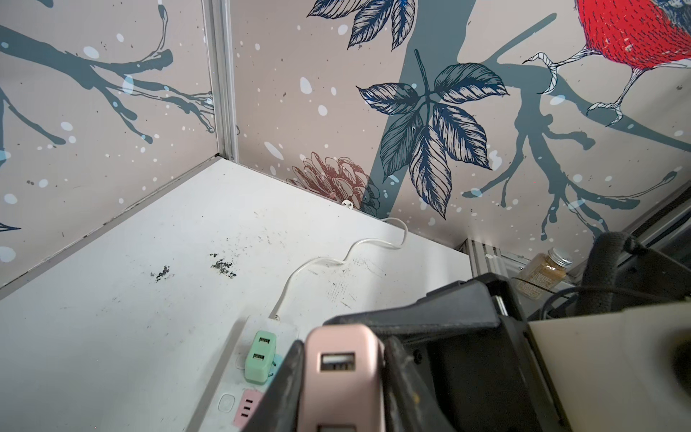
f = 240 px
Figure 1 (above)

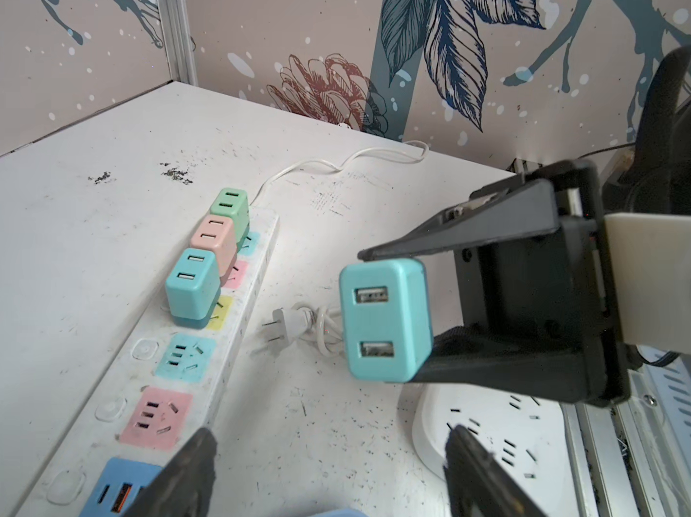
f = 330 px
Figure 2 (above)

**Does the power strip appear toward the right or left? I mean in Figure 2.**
left

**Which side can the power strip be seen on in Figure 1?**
left

